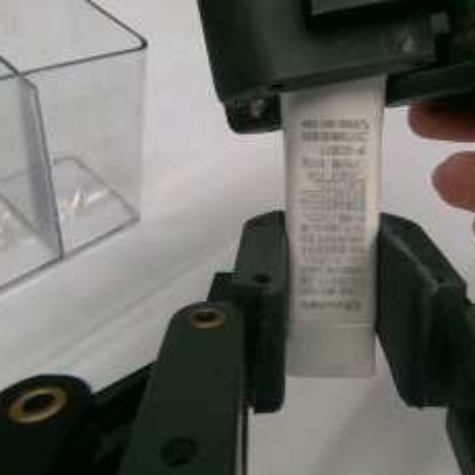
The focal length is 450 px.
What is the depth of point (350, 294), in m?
0.099
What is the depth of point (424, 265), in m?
0.084
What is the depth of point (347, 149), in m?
0.095
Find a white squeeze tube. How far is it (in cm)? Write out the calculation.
Location: (331, 114)
Endpoints: (288, 227), (376, 227)
Span in the image = 376 - 288 = 88 px
Physical span ≈ 1.9 cm
Depth = focal length · physical span / span in the image = 450 · 1.9 / 88 = 9.7 cm
